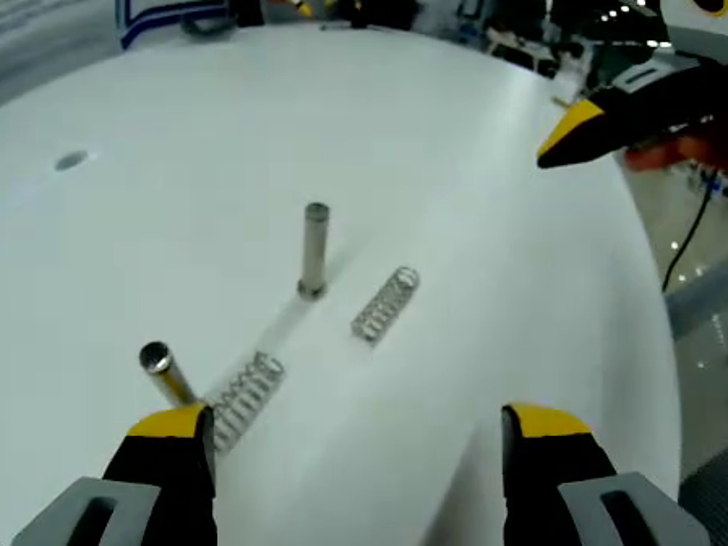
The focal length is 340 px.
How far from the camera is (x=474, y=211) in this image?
283 mm

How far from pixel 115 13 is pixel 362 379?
2.234m

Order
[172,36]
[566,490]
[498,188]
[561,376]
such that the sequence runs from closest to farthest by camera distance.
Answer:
1. [566,490]
2. [561,376]
3. [498,188]
4. [172,36]

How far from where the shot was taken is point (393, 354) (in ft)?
0.575

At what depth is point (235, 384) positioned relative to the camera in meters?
0.148

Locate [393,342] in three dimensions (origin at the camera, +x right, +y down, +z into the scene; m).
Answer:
(0.016, 0.037, 0.181)

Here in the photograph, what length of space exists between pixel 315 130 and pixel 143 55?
25.50 inches

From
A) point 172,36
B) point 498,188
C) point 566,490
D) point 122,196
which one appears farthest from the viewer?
point 172,36

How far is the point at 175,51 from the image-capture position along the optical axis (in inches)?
24.35

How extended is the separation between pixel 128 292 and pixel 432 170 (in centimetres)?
27.8

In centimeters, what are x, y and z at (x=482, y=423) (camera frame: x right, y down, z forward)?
(5.9, 7.6, 15.4)

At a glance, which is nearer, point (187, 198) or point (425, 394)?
point (425, 394)

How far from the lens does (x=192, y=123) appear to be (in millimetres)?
324

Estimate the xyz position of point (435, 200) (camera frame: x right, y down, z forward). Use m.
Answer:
(0.061, -0.061, 0.284)

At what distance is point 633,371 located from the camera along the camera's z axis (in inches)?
7.25

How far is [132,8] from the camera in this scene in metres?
1.184

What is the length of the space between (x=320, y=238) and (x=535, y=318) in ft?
0.491

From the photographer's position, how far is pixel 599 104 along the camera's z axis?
0.427 ft

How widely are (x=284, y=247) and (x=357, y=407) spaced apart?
11.3cm

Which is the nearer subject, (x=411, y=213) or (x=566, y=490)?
(x=566, y=490)

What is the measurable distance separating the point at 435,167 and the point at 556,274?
159 millimetres

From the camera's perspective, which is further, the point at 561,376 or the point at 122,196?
the point at 122,196

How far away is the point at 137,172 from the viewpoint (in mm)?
248
